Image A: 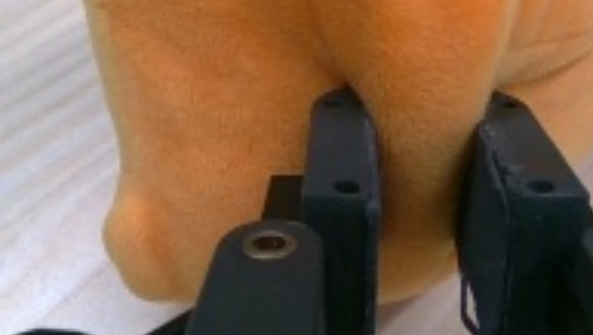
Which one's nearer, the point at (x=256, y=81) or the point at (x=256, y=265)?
For the point at (x=256, y=81) versus the point at (x=256, y=265), closer to the camera is the point at (x=256, y=265).
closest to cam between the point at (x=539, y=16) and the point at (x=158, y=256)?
Between the point at (x=539, y=16) and the point at (x=158, y=256), the lens is nearest to the point at (x=539, y=16).
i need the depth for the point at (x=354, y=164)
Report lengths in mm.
The depth of the point at (x=354, y=164) is 82 millimeters.
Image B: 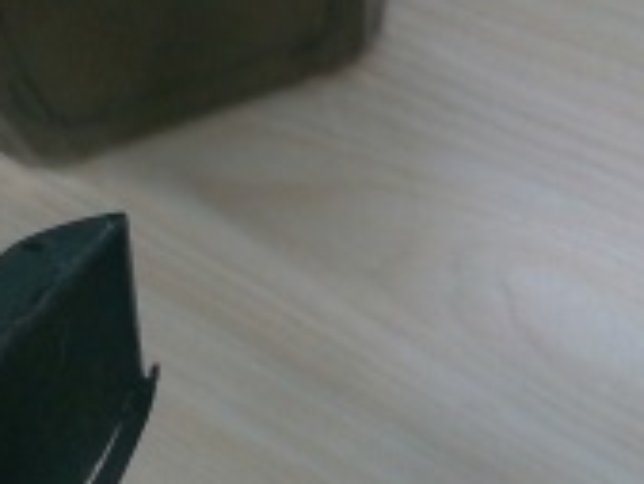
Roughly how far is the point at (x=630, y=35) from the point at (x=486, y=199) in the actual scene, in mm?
distance from the point at (x=630, y=35) to the point at (x=486, y=199) is roughly 78 millimeters
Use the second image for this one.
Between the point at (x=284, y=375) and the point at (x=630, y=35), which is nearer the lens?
Of the point at (x=630, y=35) and the point at (x=284, y=375), nearest the camera position is the point at (x=284, y=375).
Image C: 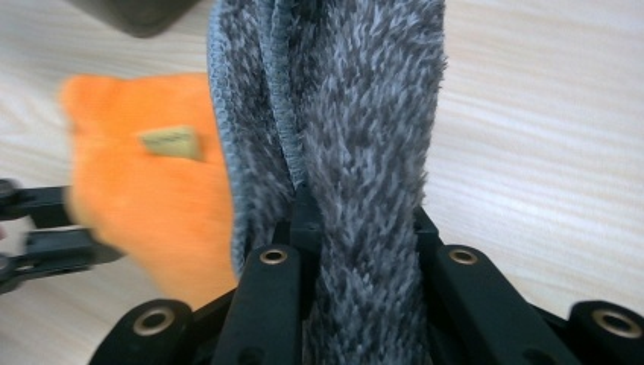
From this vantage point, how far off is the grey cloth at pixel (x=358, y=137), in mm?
Relative to the camera, the grey cloth at pixel (x=358, y=137) sits at a depth of 72 millimeters.
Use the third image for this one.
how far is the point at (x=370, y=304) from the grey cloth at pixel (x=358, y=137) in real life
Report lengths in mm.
The Euclidean distance from the grey cloth at pixel (x=358, y=137) to the point at (x=370, y=304) measures 35 millimeters.
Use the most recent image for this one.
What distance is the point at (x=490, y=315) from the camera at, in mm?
Measured from the camera, the point at (x=490, y=315) is 55 millimeters away.
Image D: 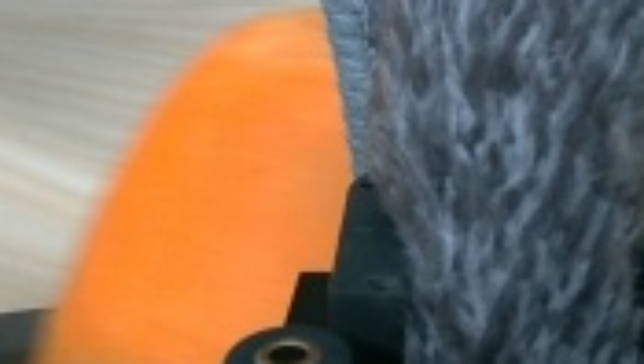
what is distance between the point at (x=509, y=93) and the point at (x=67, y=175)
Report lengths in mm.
The distance from the point at (x=509, y=93) to the point at (x=67, y=175) is 261 millimeters.
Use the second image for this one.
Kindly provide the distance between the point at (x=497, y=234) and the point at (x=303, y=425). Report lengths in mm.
Measured in 3D, the distance from the point at (x=497, y=234) to the point at (x=303, y=425) is 72 millimeters.
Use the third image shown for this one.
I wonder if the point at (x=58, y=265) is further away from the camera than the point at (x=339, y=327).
yes
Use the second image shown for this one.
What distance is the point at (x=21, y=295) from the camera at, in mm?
The scene depth at the point at (x=21, y=295) is 78 millimeters.
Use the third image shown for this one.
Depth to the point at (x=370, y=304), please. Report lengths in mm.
The range from the camera to the point at (x=370, y=304) is 68 millimeters.
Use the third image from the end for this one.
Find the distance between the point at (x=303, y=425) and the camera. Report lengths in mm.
The scene depth at the point at (x=303, y=425) is 202 millimeters.
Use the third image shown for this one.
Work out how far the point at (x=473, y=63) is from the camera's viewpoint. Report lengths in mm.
The range from the camera to the point at (x=473, y=63) is 255 millimeters.
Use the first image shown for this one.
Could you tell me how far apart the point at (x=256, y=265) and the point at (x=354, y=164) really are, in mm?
The straight-line distance between the point at (x=256, y=265) and the point at (x=354, y=164) is 19 millimeters.
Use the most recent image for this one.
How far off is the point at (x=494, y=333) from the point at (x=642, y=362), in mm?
Measured point to point, the point at (x=642, y=362) and the point at (x=494, y=333) are 15 millimeters apart.
